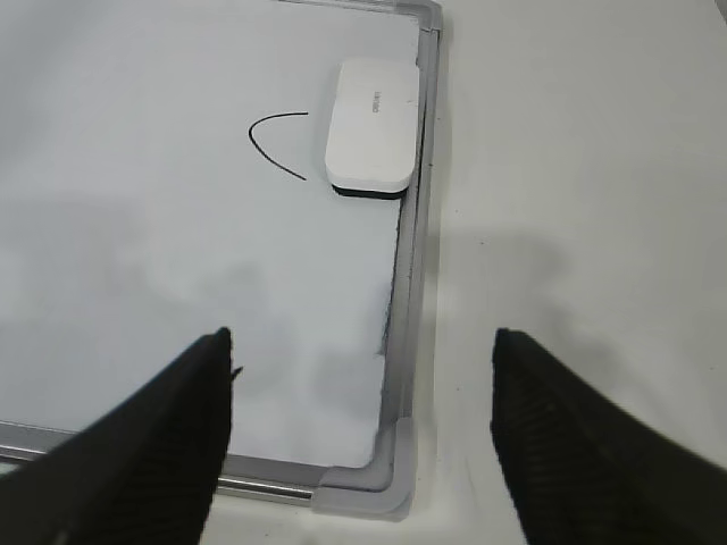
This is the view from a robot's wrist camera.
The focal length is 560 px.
From the viewpoint of this photo, the spot at pixel (111, 395) is 26.4 centimetres away.
The estimated distance from the spot at pixel (21, 501) to the spot at pixel (440, 429) is 22.6 centimetres.
From where the picture was taken, the spot at pixel (680, 166) is about 39.1 centimetres away.
Of the spot at pixel (21, 501) and the spot at pixel (261, 375), the one with the larger depth is the spot at pixel (261, 375).
From where the picture was taken, the spot at pixel (440, 429) is about 27.0 centimetres away.
The spot at pixel (557, 397) lies at roughly 8.9 centimetres from the camera.
Along the camera's viewing axis, the spot at pixel (492, 117) is 40.2 centimetres out.
